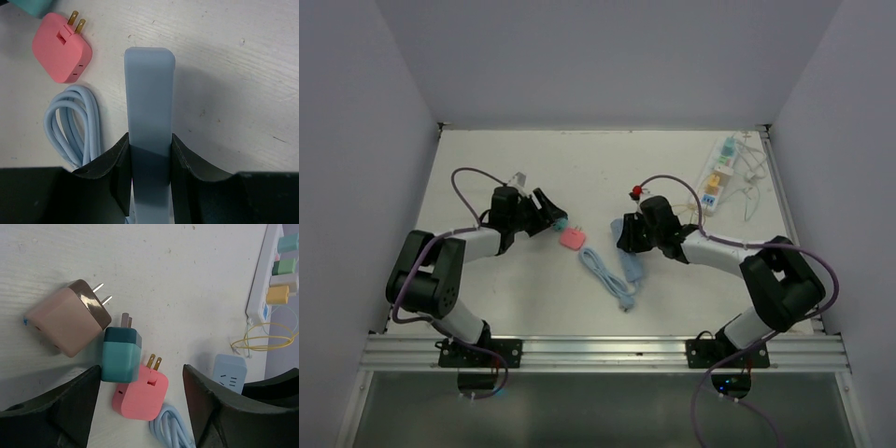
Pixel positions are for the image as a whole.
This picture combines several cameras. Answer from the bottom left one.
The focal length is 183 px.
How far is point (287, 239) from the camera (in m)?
0.49
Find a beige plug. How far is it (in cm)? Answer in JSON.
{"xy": [70, 322], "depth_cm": 12.5}
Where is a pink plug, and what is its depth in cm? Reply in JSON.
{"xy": [140, 394], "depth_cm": 19.3}
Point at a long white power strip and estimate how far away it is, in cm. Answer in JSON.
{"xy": [261, 284], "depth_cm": 44.9}
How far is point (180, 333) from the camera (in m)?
0.26
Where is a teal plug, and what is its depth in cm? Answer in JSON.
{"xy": [120, 354], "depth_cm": 14.5}
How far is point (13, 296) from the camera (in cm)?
12.1
